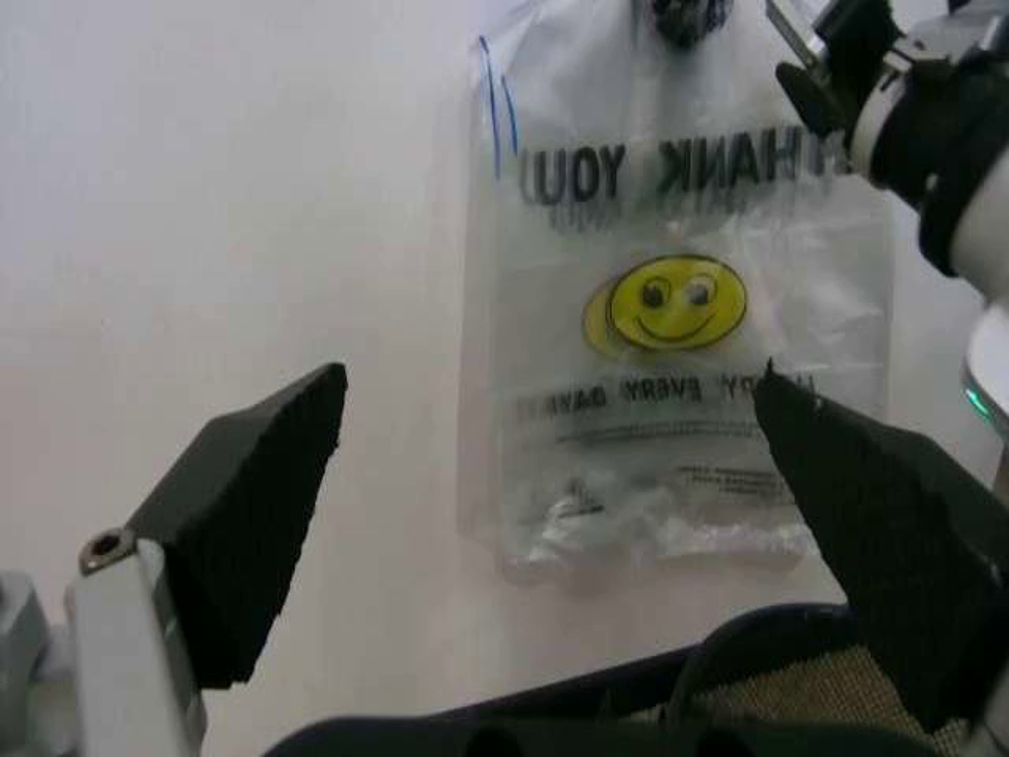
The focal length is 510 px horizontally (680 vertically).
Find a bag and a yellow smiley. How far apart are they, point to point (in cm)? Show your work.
Bag: pixel (670, 240), depth ≈ 41.6 cm
Yellow smiley: pixel (678, 303), depth ≈ 42.4 cm
Offset in the image plane ≈ 3.9 cm
Depth offset = 42.4 - 41.6 = 0.8 cm
Straight-line distance = √(offset in the image plane² + depth offset²) = √(3.9² + 0.8²) = 4.0 cm
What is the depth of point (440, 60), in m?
0.381
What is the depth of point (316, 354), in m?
0.413
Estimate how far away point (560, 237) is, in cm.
38.9
